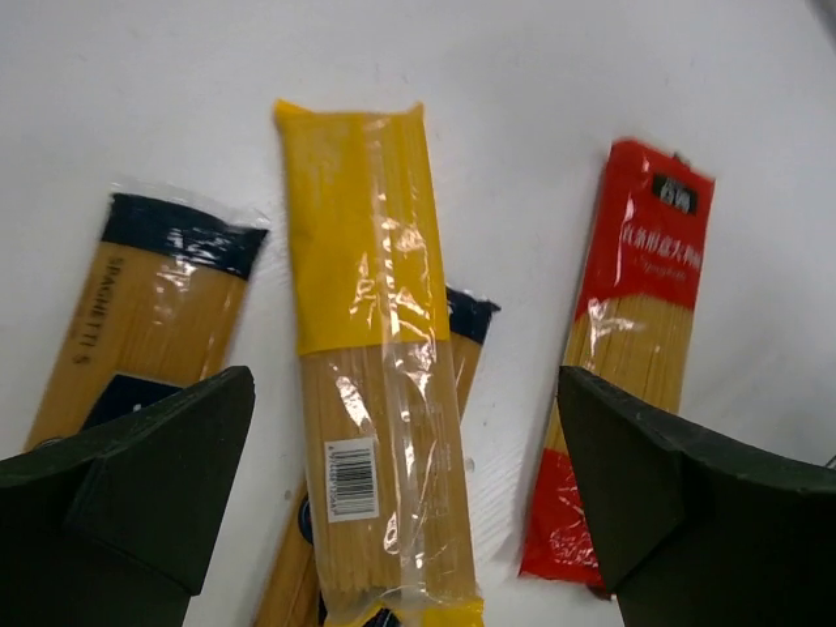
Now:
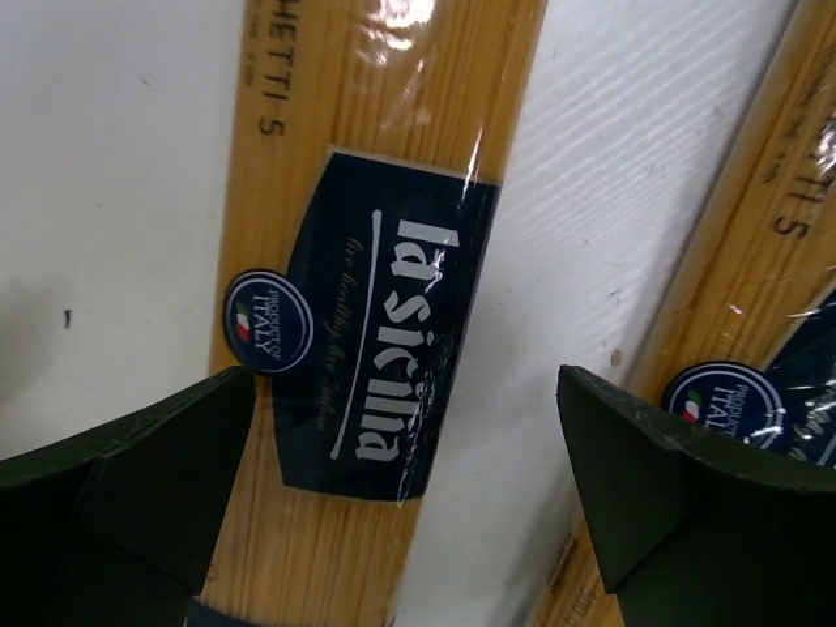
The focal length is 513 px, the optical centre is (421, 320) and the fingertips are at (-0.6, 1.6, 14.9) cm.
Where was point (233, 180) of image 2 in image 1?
[49, 388]
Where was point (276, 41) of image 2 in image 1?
[92, 318]
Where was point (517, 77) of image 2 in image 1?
[222, 346]
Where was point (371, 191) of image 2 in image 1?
[136, 395]
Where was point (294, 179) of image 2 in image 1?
[90, 388]
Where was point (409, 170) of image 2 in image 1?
[159, 384]
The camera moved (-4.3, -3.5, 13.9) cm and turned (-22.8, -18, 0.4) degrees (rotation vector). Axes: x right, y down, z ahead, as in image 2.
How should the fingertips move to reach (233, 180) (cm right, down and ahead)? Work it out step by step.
Same point in image 1: (49, 388)
Lens distortion: small, but the parallax is too slight for a reliable depth
Depth by eye ≈ 14.3 cm
Right of the camera = (x − centre x) × depth ÷ focal length = (233 − 421) × 14.3 ÷ 513 = -5.2 cm
Down from the camera = (y − centre y) × depth ÷ focal length = (180 − 320) × 14.3 ÷ 513 = -3.9 cm
From the fingertips = (right, down, depth) − fingertips = (-5.2, -3.9, 14.3) − (-0.6, 1.6, 14.9) = (-4.6, -5.5, -0.6) cm
If I closed now, would that point be between the fingertips? no
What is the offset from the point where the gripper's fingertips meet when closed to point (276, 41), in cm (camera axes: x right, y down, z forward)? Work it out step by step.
Same point in image 1: (92, 318)
Lens distortion: small
Without the rotation = (92, 318) rotated by (22.8, 18, -0.4) degrees = (271, 118)
Disparity in y = 118 − 41 = 77 px
Pixels from centre = 118 − 320 = -202 px
Depth = (focal length × move down − pixels from centre × move ahead) ÷ disparity = (513 × (-3.5) − (-202) × 13.9) ÷ 77 = (-1795.5 − (-2807.8)) ÷ 77 = 1012.3 ÷ 77 = 13.1 cm
Right of the camera = (x − centre x) × depth ÷ focal length = (276 − 421) × 13.1 ÷ 513 = -3.7 cm
Down from the camera = (y − centre y) × depth ÷ focal length = (41 − 320) × 13.1 ÷ 513 = -7.1 cm
From the fingertips = (right, down, depth) − fingertips = (-3.7, -7.1, 13.1) − (-0.6, 1.6, 14.9) = (-3.1, -8.7, -1.8) cm
If I closed now, would that point be between the fingertips? no
